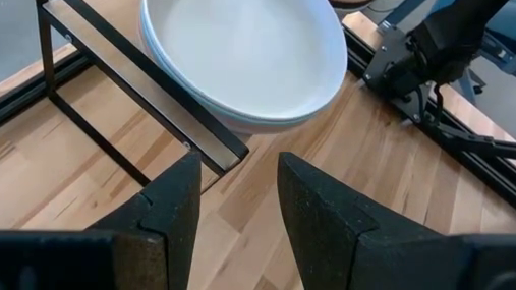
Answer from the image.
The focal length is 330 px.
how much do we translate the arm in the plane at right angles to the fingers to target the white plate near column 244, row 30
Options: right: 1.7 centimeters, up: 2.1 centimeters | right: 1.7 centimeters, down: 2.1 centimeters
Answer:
right: 1.7 centimeters, up: 2.1 centimeters
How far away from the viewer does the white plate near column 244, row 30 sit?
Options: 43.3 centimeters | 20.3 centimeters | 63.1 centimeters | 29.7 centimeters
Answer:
29.7 centimeters
